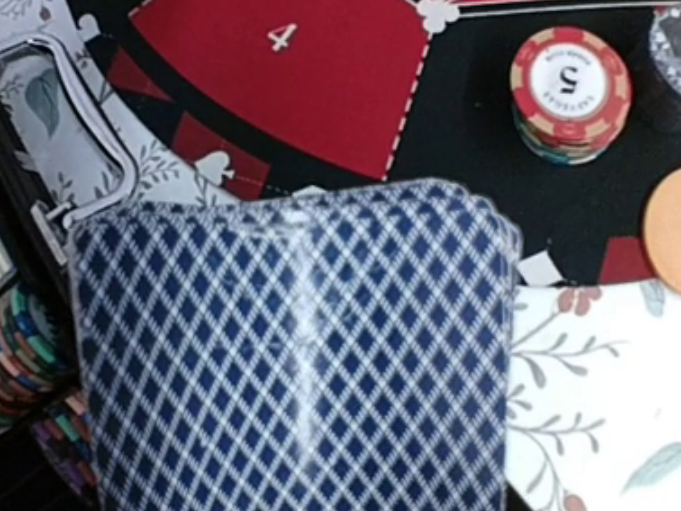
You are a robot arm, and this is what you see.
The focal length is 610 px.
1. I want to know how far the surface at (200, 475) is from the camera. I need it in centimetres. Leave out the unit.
6.9
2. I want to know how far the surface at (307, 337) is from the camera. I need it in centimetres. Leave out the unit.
6.9
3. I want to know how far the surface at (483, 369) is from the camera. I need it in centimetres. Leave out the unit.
7.3
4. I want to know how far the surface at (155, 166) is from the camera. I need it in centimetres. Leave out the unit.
23.5
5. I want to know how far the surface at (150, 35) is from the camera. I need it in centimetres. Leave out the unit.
24.0
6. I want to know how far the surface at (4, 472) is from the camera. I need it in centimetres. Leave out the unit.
22.2
